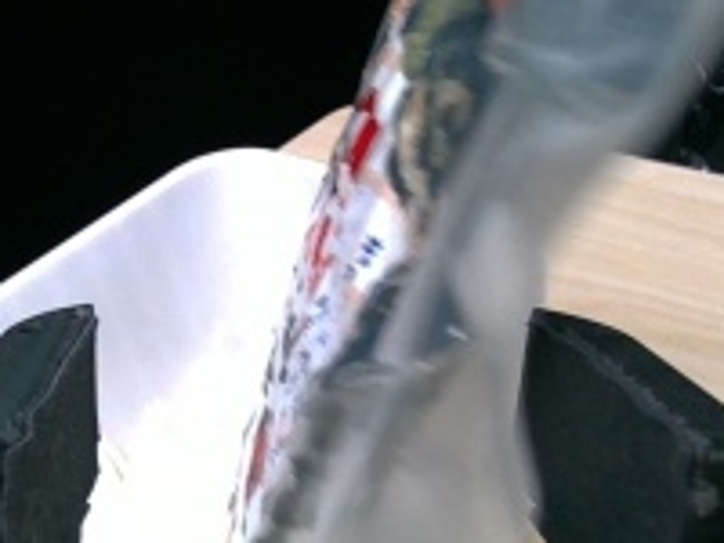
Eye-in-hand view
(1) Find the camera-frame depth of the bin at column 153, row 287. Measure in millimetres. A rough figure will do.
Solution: 295mm
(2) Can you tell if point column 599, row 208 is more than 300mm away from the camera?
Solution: yes
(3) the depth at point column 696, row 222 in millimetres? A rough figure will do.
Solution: 356mm
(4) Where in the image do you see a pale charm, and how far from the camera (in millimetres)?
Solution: no pale charm in view
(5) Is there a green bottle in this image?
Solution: no
